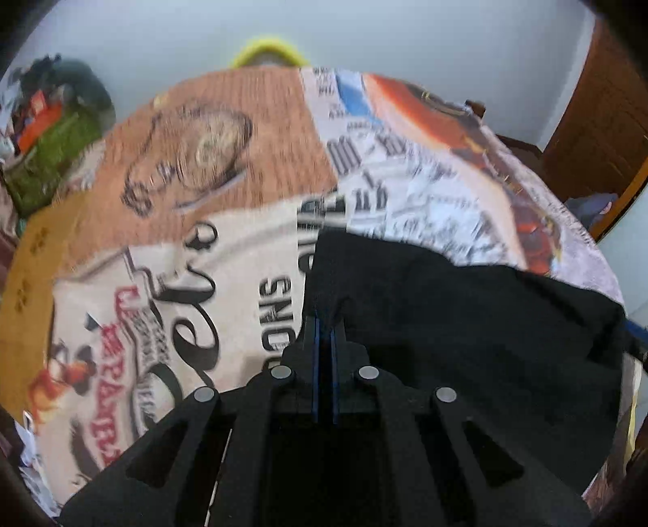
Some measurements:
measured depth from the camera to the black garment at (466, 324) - 12.7 cm.
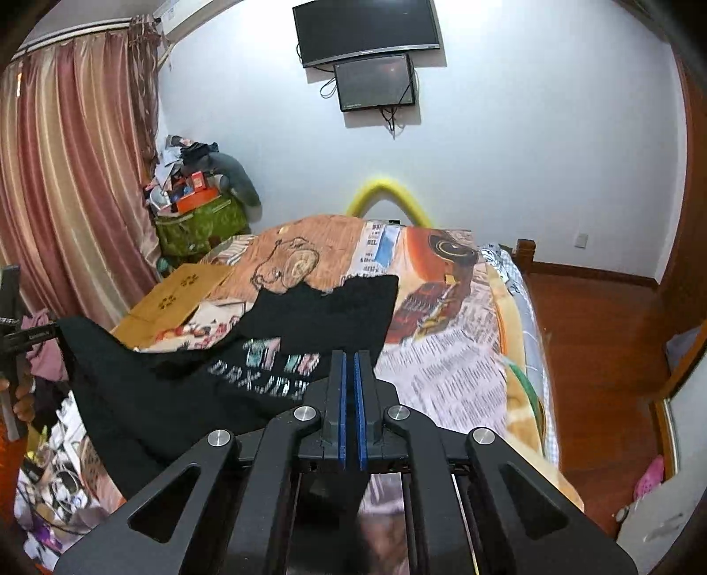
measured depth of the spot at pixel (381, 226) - 82.9 cm.
